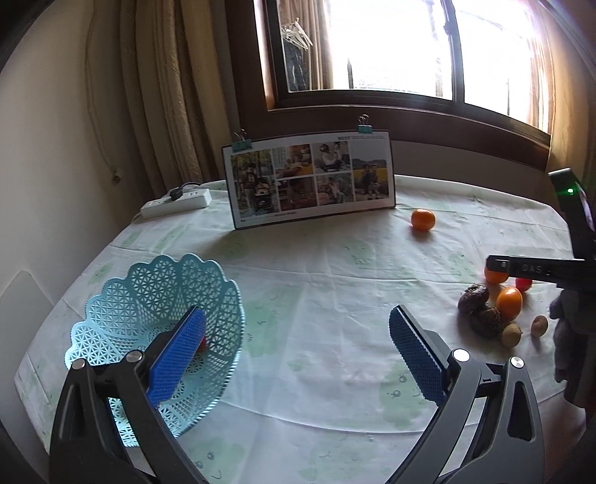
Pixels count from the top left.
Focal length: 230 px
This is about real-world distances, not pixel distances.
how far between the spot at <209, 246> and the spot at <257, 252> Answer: about 91 millimeters
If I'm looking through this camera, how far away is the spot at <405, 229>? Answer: about 337 millimeters
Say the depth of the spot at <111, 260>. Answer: about 355 millimeters
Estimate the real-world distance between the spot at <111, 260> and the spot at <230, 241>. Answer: about 270 millimeters
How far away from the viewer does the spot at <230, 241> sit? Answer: about 360 millimeters
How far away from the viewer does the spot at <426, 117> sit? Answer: about 587 millimeters
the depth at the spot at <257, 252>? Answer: about 328 millimeters
